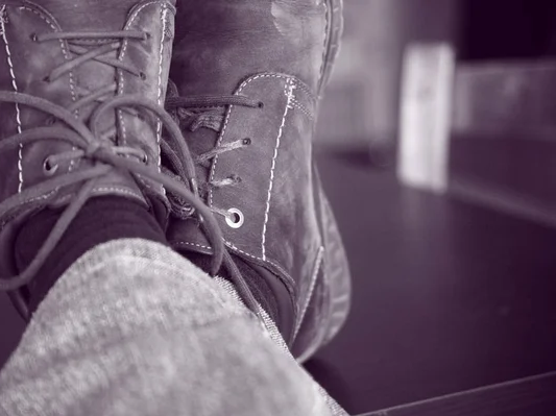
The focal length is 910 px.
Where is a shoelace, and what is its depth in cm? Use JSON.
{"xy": [82, 150], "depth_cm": 49.3}
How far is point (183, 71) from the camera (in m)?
0.625
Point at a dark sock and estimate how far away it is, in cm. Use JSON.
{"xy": [80, 237], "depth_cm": 46.3}
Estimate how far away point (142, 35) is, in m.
0.554
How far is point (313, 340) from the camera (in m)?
0.607
